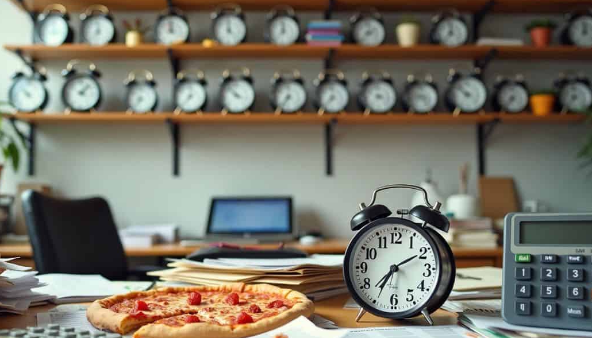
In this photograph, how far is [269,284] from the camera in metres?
1.26

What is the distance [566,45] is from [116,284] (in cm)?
317

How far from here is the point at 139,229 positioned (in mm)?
3117

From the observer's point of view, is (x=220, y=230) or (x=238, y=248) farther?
(x=220, y=230)

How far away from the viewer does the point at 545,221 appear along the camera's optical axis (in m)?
0.96

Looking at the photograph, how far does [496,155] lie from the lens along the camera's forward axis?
3.65 meters

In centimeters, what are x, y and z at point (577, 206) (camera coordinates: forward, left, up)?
(366, -177, -24)

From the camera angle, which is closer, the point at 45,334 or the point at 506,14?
the point at 45,334

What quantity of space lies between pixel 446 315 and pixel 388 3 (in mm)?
2667

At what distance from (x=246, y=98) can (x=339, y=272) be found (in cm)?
214

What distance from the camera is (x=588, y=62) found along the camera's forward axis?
373cm

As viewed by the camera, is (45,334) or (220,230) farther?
(220,230)

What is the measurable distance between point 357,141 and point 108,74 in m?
1.61

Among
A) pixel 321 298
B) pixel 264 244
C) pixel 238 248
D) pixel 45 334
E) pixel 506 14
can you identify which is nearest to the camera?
pixel 45 334

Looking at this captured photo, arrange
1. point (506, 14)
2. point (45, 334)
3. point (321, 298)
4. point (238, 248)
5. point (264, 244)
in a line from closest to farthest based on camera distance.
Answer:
point (45, 334), point (321, 298), point (238, 248), point (264, 244), point (506, 14)

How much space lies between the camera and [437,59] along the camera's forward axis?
142 inches

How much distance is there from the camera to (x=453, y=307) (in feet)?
3.75

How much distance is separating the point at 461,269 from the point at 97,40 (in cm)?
258

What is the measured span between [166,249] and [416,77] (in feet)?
6.21

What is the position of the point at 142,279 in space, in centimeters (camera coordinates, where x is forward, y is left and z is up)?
(245, 68, -49)

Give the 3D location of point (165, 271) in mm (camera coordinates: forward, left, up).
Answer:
(1405, 328, -258)

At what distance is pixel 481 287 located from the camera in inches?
51.8

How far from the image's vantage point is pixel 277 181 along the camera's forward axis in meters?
3.52
